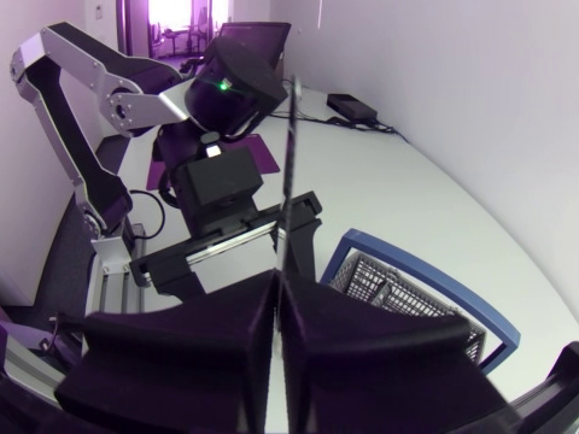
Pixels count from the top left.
In this photo, of the point at 238,262 and the point at 185,36, the one closer to the camera is the point at 238,262.
The estimated depth of the point at 368,163 from the camera is 0.79 meters.
The distance between the lens and the point at 216,99 is 0.16 meters.
From the lens, the point at 402,60 is about 0.86 meters away.
